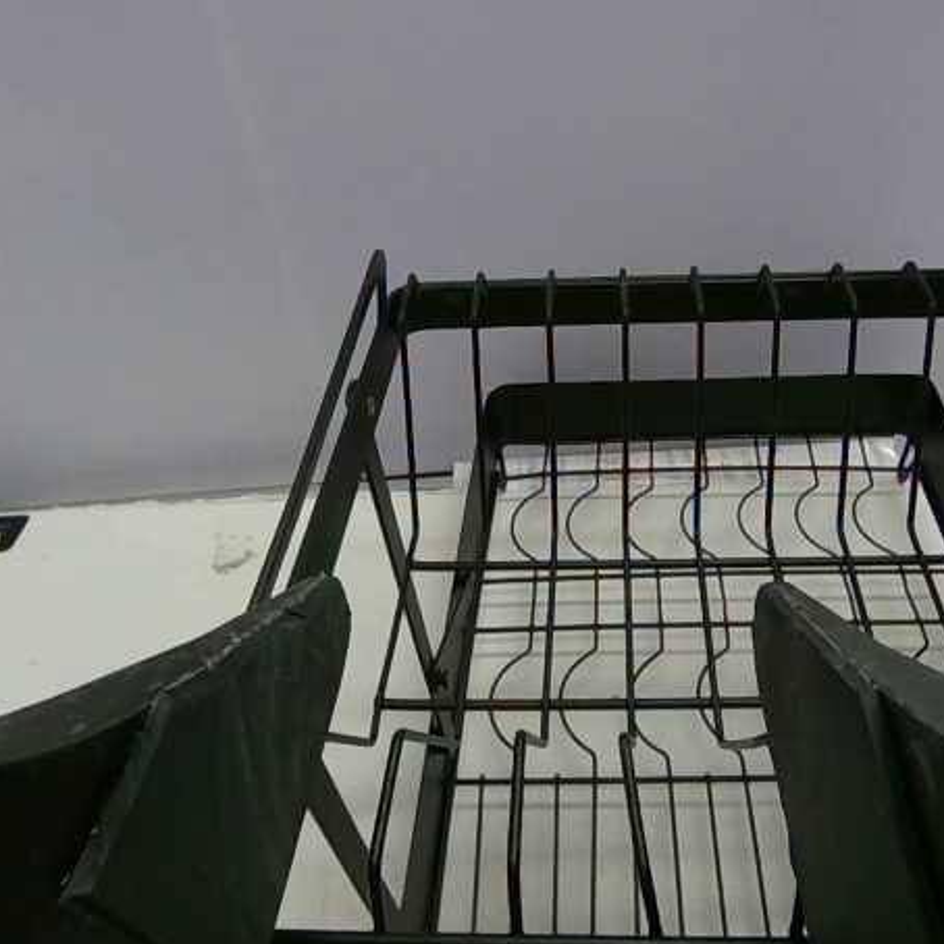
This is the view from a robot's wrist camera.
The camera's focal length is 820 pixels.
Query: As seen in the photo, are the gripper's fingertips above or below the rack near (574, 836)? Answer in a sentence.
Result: The gripper's fingertips appear above the rack near (574, 836) in the photo.
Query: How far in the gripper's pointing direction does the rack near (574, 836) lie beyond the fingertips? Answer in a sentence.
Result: Looking down the gripper's axis, the fingertips are behind the rack near (574, 836) by 1.7 inches.
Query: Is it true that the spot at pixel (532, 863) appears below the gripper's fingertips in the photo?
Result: Yes.
